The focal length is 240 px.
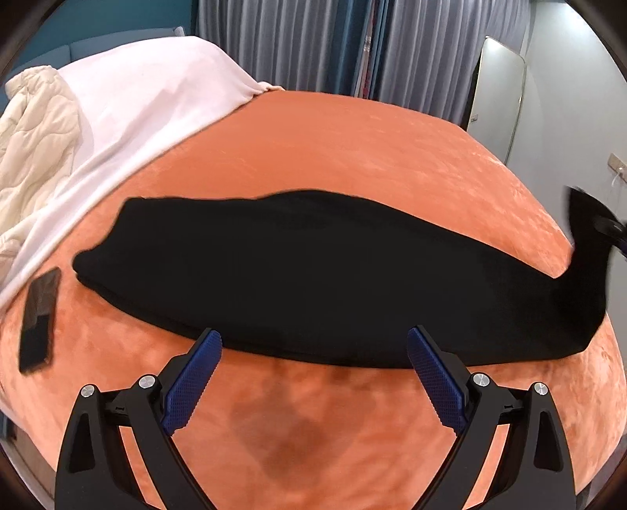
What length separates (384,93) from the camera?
1519mm

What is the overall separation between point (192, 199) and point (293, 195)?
0.136 meters

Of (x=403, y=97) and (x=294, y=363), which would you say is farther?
(x=403, y=97)

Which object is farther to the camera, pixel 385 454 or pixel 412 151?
pixel 412 151

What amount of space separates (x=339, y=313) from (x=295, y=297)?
40mm

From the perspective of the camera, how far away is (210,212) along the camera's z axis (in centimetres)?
26.5

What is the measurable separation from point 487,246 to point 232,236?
345 mm

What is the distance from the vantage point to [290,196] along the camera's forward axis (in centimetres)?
29.2

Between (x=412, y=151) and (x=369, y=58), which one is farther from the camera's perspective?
(x=369, y=58)

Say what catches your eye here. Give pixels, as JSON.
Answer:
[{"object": "dark flat phone", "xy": [39, 318]}]

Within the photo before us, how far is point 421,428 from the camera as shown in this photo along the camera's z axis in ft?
0.477

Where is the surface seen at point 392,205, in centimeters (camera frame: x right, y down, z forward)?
(11.9, -9.2, 37.1)

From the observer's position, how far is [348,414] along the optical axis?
159 millimetres

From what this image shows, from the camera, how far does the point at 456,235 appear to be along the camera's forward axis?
0.983ft

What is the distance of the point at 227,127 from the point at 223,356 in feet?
2.189

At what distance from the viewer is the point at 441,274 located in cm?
24.6

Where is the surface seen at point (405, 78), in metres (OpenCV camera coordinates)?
(0.677, -1.432, 1.394)

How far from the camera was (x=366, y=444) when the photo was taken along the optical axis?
5.43 inches
